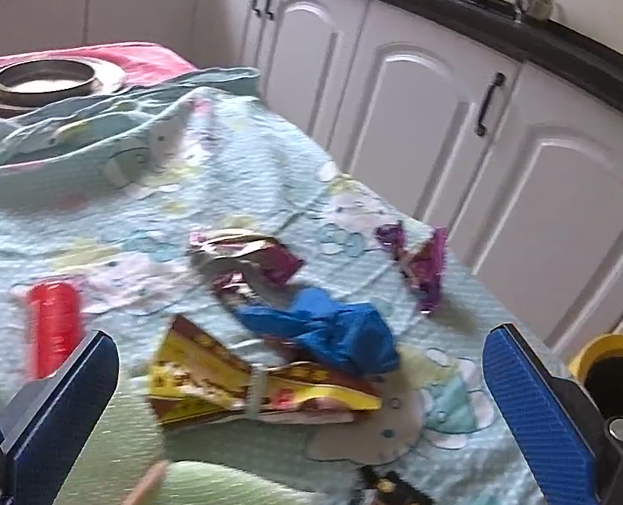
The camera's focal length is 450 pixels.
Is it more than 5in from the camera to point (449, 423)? yes
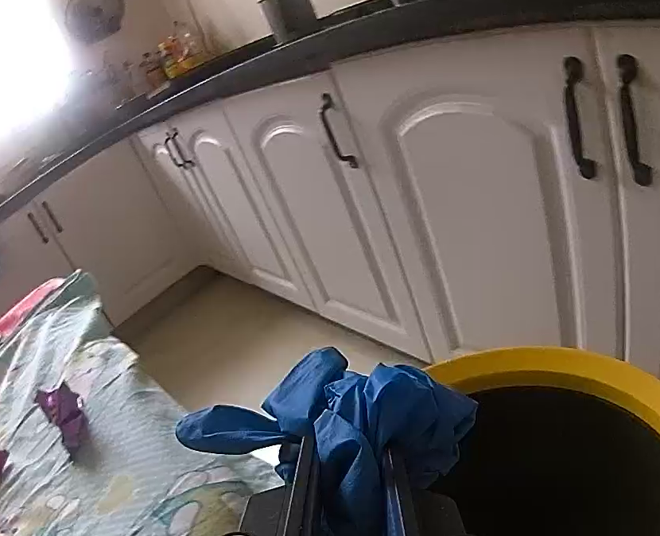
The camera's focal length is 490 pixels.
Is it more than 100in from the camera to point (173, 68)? no
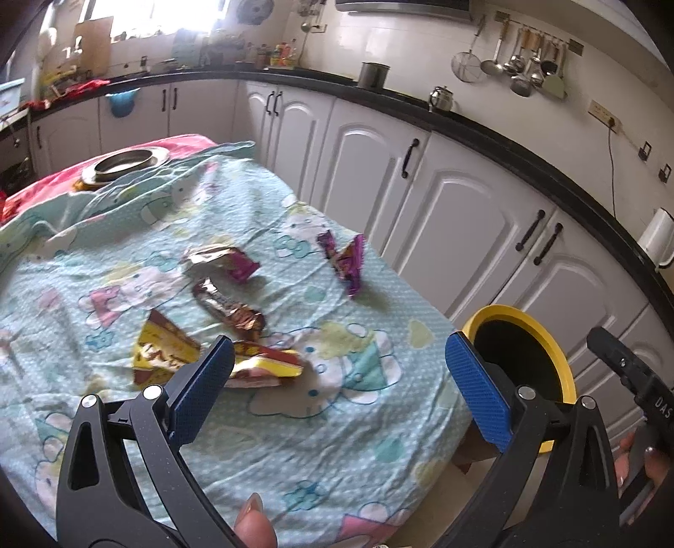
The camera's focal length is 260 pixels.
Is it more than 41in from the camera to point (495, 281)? no
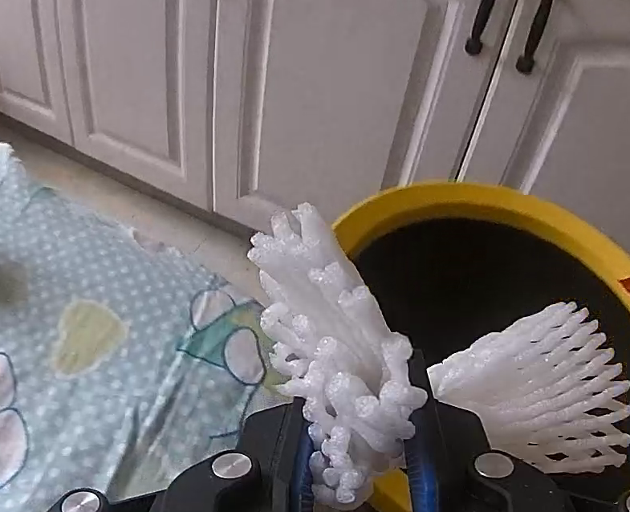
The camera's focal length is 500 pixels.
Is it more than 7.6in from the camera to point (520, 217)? yes
